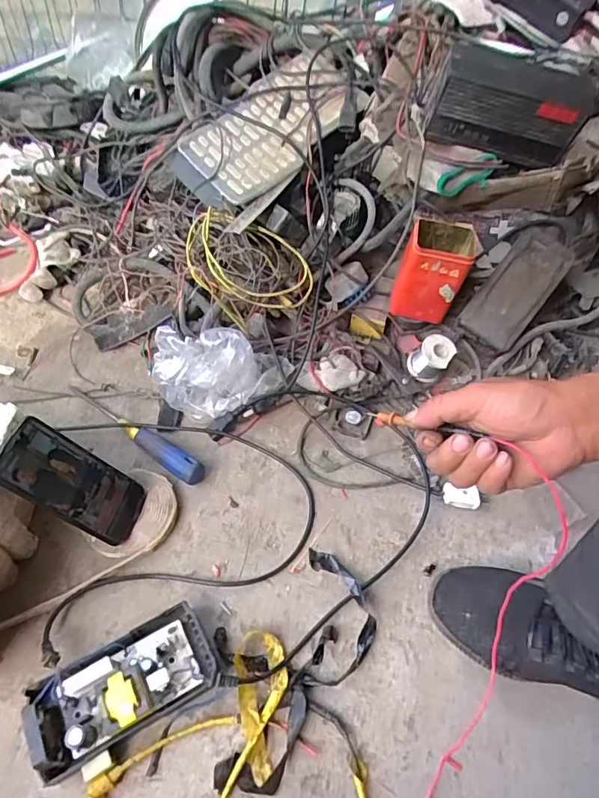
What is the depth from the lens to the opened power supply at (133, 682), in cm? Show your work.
Edge pixels: (27, 743), (210, 642)
True size across the view ≈ 20.1 cm
Apparent size = √((210 − 27)² + (743 − 642)²) = 209 px
Focal length ≈ 500 px
Depth = focal length × true size / apparent size = 500 × 20.1 / 209 = 48.1 cm
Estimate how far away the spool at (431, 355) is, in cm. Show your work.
Edge pixels: (450, 339), (413, 378)
True size across the view ≈ 7.8 cm
Apparent size = √((450 − 413)² + (378 − 339)²) = 54 px
Depth = focal length × true size / apparent size = 500 × 7.8 / 54 = 72.2 cm
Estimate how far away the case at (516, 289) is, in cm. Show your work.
Edge pixels: (557, 231), (476, 337)
True size across the view ≈ 19.4 cm
Apparent size = √((557 − 476)² + (337 − 231)²) = 133 px
Depth = focal length × true size / apparent size = 500 × 19.4 / 133 = 72.9 cm
